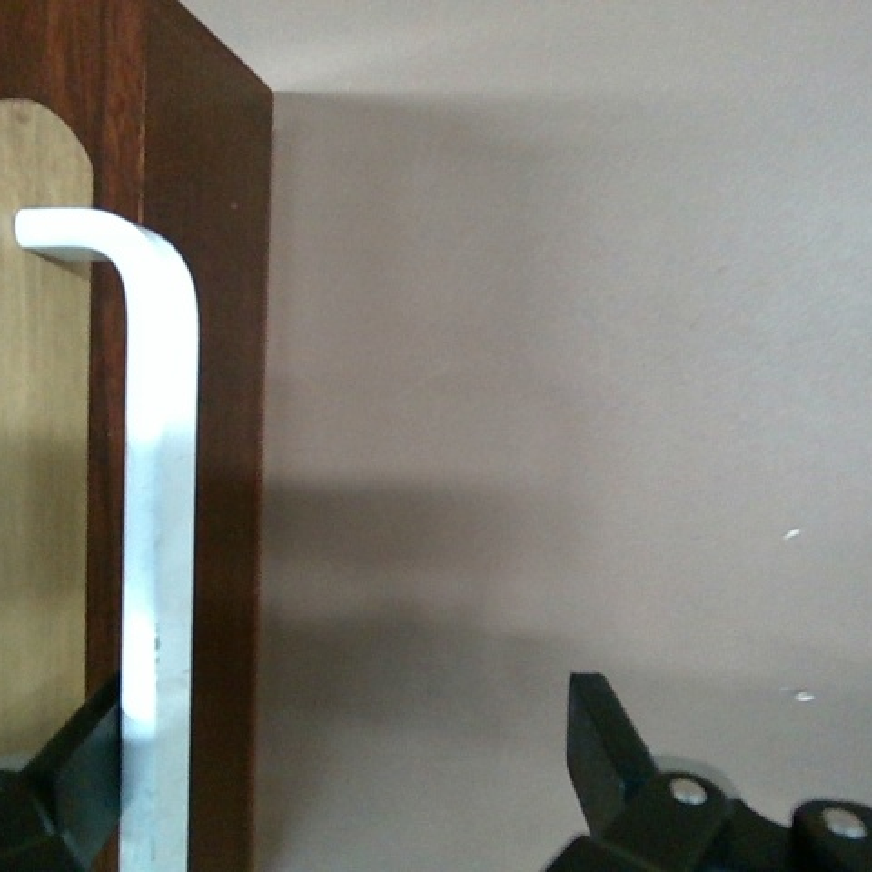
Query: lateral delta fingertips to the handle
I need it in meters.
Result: Left 0.057 m
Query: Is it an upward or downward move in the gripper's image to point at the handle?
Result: Up
